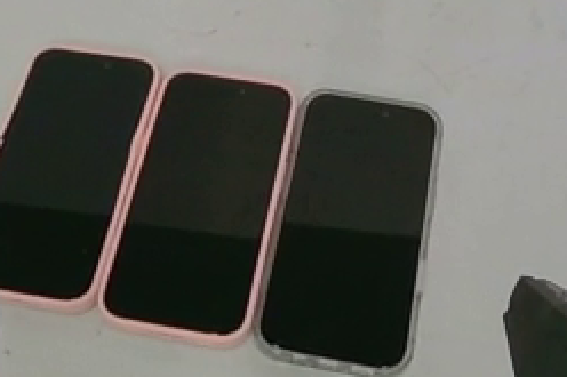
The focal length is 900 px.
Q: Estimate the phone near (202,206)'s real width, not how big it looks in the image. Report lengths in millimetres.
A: About 70 mm.
